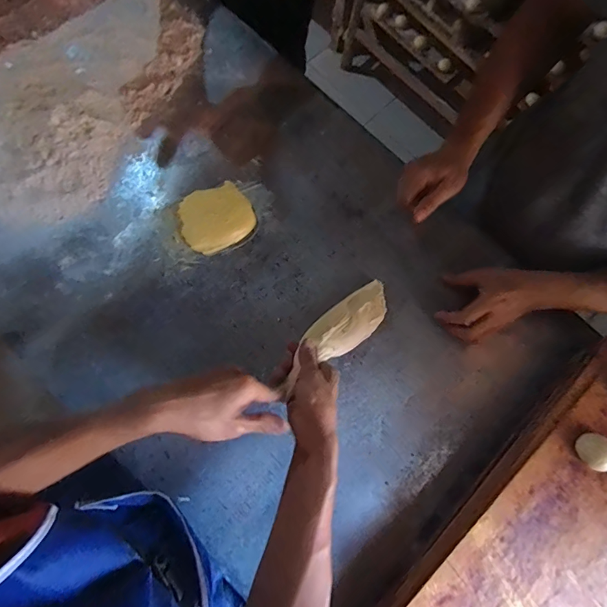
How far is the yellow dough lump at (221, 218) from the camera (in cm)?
60.0
